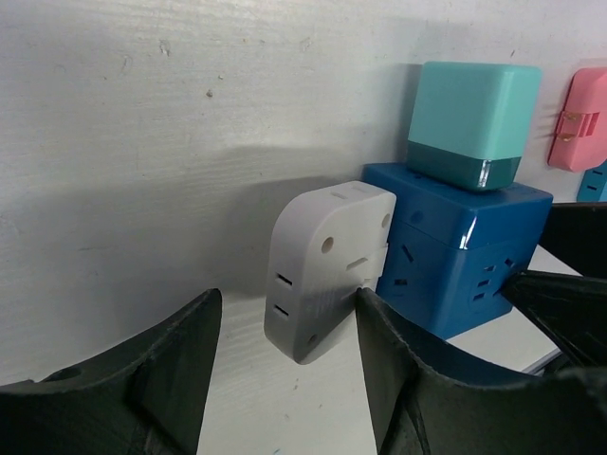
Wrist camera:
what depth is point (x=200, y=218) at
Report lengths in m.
0.137 meters
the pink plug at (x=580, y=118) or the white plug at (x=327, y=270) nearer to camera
the white plug
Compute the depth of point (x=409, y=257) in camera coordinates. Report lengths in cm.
14.7 centimeters
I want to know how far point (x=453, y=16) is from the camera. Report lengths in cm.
16.1 centimeters
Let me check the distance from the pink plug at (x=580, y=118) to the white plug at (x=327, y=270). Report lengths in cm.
20.9 centimeters
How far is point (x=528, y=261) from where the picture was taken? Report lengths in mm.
160 millimeters
